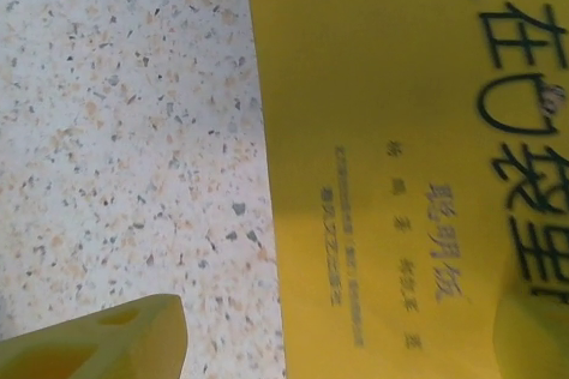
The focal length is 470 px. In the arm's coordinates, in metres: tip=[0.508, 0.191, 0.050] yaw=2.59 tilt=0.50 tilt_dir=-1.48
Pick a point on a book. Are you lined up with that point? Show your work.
Book: at (450, 150)
Going straight down, the gripper lands at: (359, 290)
Gap right in the picture ~ 0.019 m
Gap up in the picture ~ 0.032 m
Picture right, in the arm's axes = (cos(yaw), sin(yaw)) = (cos(2.59), sin(2.59)) = (-0.852, 0.524)
Picture up, in the arm's axes = (-sin(yaw), cos(yaw)) = (-0.524, -0.852)
Move = gap right * picture right + gap up * picture up = 0.019 * (-0.852, 0.524) + 0.032 * (-0.524, -0.852) = (-0.033, -0.017) m
New position = tip + move = (0.508, 0.191) + (-0.033, -0.017) = (0.475, 0.174) m
Distance to move = sqrt((-0.033)**2 + (-0.017)**2) = 0.037 m
Lined up (within 0.02 m)? 0.037 >= 0.02, so no
